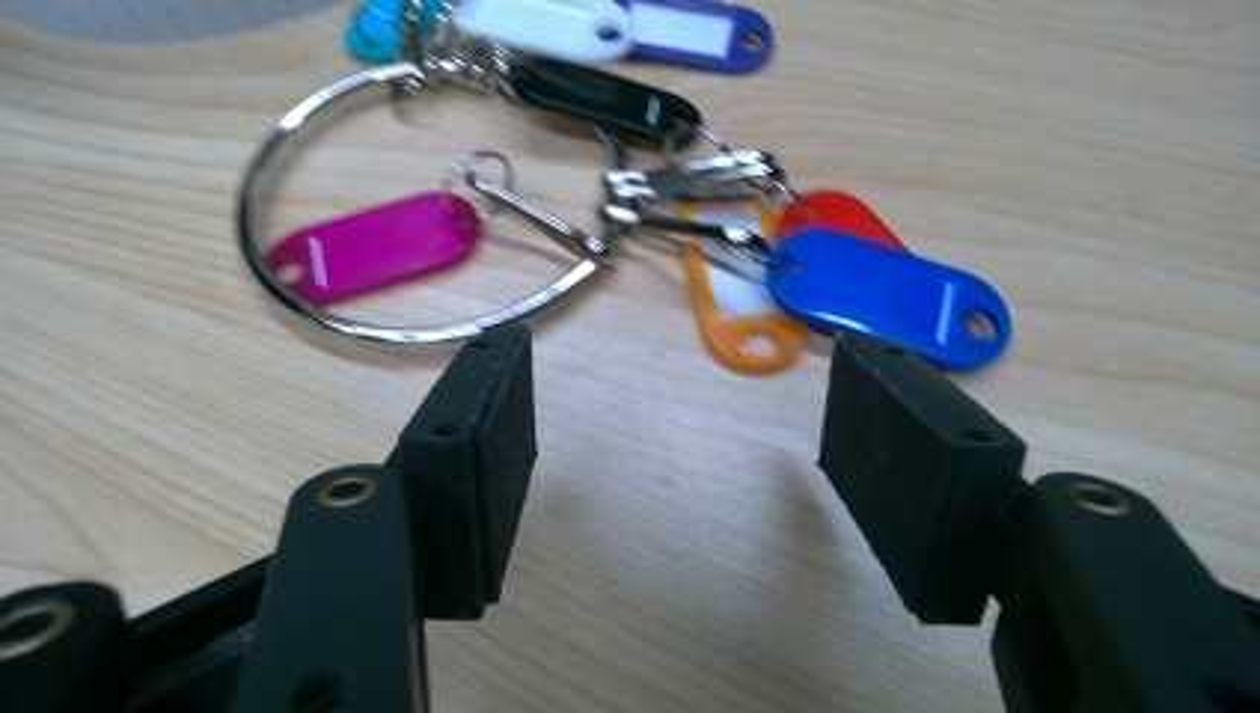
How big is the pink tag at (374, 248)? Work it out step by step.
Actual span ≈ 4.4 cm
Opposite edges: (279, 276), (476, 220)
Span in pixels = √((476 - 279)² + (276 - 220)²) = 205 px
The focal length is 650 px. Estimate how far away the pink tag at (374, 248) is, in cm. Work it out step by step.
Distance from the camera = focal length · actual span / span in pixels = 650 · 4.4 / 205 = 14.0 cm
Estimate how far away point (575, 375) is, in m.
0.127
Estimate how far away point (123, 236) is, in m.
0.147
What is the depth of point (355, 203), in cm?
15.1
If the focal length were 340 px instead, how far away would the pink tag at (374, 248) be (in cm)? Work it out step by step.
Distance from the camera = focal length · actual span / span in pixels = 340 · 4.4 / 205 = 7.3 cm
